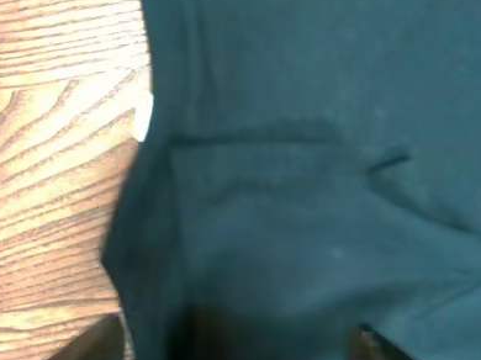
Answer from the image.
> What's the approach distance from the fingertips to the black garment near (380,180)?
Approx. 13.9 cm.
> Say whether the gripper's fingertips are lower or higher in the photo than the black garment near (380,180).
Lower.
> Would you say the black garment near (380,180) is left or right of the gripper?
Right.
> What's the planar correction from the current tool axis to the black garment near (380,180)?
Right 8.2 cm, down 2.1 cm.
